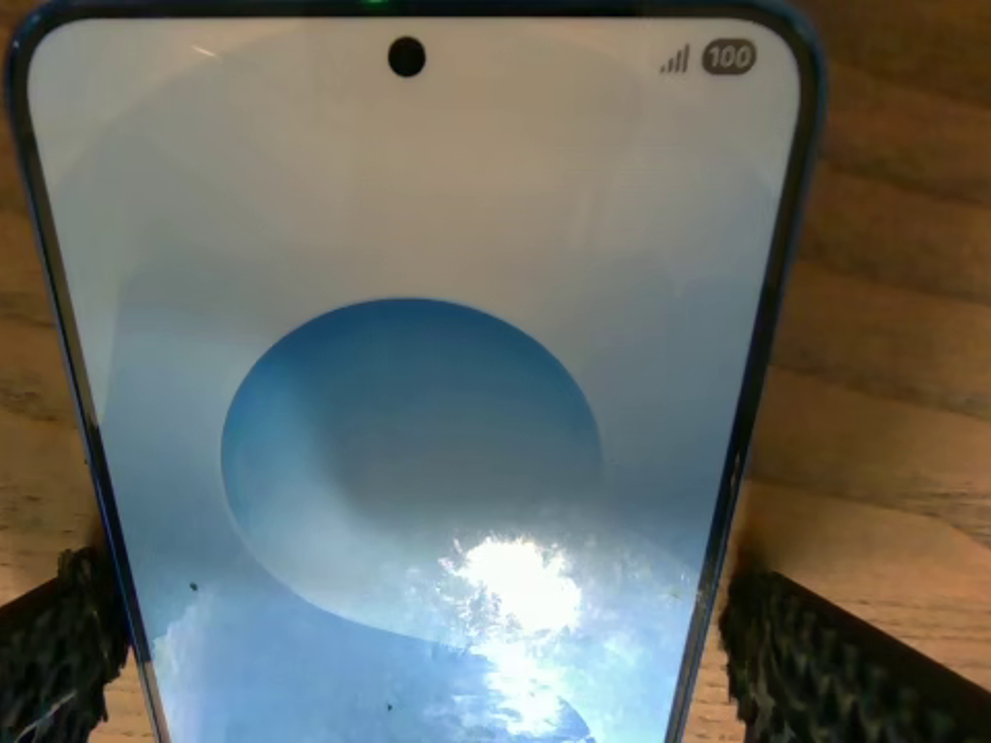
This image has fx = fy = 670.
Prompt: Quick one: fingertip distance to the phone near 413,213 (centimetres)?
Response: 5.8

